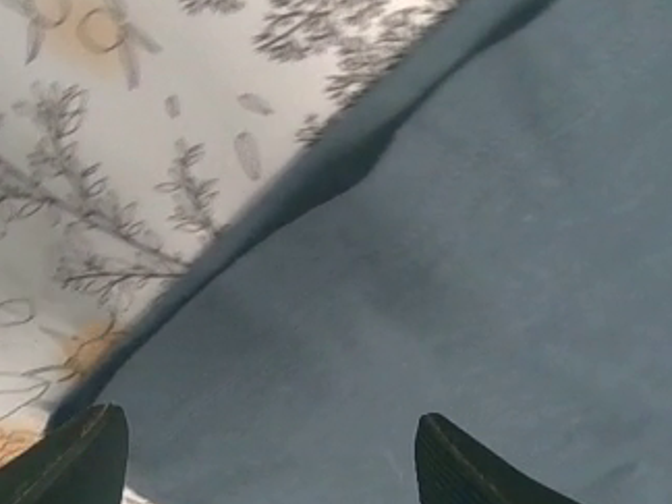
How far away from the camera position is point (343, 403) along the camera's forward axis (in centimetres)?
18.1

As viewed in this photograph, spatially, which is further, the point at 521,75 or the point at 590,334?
the point at 590,334

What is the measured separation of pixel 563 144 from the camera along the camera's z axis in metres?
0.159

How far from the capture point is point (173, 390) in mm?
171

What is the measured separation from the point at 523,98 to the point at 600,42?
1.6cm

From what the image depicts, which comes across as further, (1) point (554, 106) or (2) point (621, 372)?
(2) point (621, 372)

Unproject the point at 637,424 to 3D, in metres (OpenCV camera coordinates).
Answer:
(0.073, 0.042, 0.200)

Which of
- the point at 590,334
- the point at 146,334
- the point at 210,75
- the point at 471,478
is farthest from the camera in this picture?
the point at 590,334

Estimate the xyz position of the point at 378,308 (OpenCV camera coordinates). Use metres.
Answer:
(0.009, 0.012, 0.170)

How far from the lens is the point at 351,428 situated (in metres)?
0.185

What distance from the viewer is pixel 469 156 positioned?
157 millimetres

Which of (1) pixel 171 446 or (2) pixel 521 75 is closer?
(2) pixel 521 75

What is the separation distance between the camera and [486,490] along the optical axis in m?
0.102

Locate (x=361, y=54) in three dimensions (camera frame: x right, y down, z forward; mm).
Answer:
(4, -33, 144)

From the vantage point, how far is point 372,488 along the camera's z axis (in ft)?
0.641

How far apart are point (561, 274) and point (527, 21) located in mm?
54

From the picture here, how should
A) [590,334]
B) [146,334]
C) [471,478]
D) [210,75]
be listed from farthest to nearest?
1. [590,334]
2. [146,334]
3. [210,75]
4. [471,478]

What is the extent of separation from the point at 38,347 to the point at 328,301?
60 mm

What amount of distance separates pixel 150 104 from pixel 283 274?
4.3cm

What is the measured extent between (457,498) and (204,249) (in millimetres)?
71

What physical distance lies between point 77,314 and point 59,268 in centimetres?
1.1

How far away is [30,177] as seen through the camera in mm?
143

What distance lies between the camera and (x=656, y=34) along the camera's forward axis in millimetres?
152
